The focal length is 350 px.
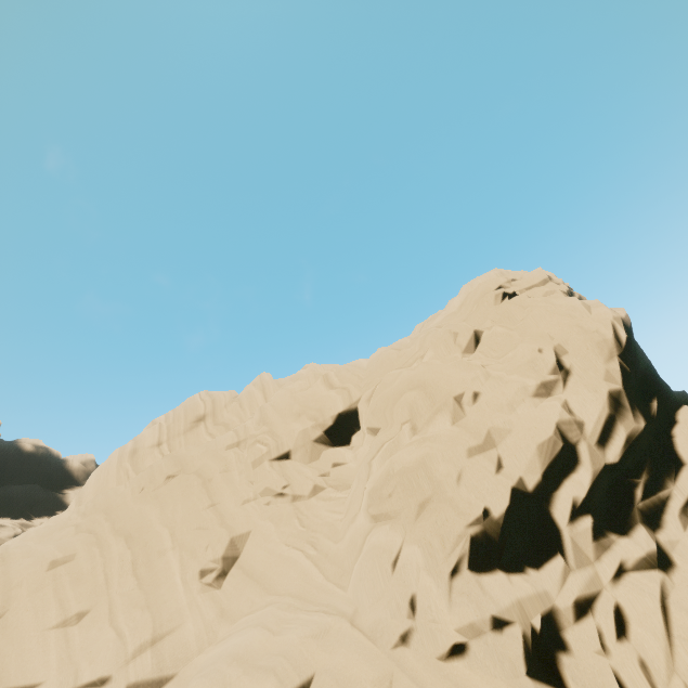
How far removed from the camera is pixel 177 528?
15.0 m

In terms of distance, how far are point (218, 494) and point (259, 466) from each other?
89.8 inches

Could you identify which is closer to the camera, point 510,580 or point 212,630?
point 510,580

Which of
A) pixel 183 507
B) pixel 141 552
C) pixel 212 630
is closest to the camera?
pixel 212 630

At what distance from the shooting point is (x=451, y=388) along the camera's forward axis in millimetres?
12778

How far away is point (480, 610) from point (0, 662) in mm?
13471

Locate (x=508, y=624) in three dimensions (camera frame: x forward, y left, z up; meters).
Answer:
(8.34, -3.97, -6.80)

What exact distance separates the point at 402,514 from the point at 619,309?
11506mm

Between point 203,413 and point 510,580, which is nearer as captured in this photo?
point 510,580

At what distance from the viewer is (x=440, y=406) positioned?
12504 mm

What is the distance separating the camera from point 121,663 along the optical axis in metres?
9.91

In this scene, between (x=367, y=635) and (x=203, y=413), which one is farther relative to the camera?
(x=203, y=413)

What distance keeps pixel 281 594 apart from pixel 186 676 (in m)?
3.14

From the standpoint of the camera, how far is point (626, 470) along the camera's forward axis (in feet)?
35.3

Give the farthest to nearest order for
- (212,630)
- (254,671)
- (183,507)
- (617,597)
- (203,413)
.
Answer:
1. (203,413)
2. (183,507)
3. (212,630)
4. (617,597)
5. (254,671)

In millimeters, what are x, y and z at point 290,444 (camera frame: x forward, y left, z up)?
(18337, 2804, -5399)

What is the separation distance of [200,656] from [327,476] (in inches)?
314

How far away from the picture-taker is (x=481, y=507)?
9.61m

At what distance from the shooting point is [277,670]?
316 inches

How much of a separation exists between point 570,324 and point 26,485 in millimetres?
92274

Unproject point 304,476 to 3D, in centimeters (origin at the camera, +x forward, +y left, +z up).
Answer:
(1686, 189, -650)

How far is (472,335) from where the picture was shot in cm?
1565

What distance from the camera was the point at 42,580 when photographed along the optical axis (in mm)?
12486
